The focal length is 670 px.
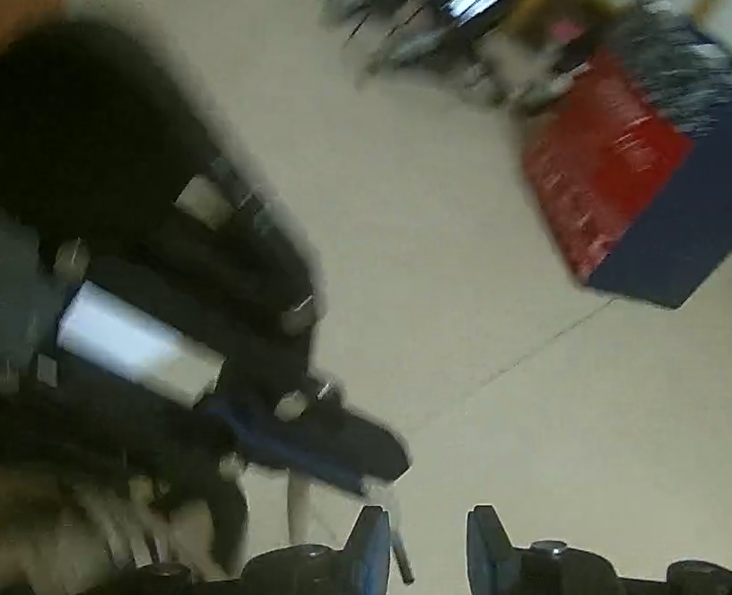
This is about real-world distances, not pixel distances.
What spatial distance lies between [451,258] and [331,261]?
14.0 centimetres

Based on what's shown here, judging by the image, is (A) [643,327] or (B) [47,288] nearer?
(B) [47,288]

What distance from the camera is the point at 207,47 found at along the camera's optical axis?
2.503ft

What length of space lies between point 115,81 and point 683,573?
113mm

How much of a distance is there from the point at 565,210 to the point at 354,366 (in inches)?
14.99

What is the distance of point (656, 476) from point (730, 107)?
37.1 cm

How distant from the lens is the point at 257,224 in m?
0.121

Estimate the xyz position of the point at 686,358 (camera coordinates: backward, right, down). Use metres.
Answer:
(-0.732, 0.383, 0.068)

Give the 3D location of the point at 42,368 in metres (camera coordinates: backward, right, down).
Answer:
(-0.130, -0.069, 0.014)

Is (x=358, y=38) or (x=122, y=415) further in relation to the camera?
(x=358, y=38)

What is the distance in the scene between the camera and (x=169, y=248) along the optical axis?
0.117m

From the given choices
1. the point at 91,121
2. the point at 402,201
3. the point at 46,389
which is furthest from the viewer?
the point at 402,201

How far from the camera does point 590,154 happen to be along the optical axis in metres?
0.724

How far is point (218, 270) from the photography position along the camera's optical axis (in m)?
0.124

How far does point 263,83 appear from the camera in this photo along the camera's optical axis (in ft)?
2.456

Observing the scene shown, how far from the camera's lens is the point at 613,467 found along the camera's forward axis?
55.3 cm

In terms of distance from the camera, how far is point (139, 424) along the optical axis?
14.2cm
